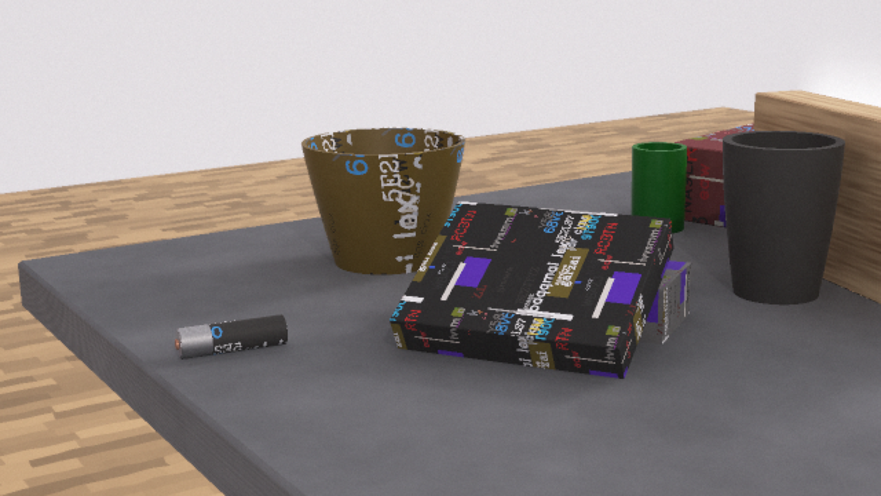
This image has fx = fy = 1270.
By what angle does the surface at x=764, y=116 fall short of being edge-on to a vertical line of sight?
0°
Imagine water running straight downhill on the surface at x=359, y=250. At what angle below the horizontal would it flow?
75°
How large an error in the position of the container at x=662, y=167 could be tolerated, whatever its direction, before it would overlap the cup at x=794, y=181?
0.11 metres
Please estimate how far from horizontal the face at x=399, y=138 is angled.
80°
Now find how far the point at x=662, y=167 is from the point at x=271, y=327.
0.30 metres
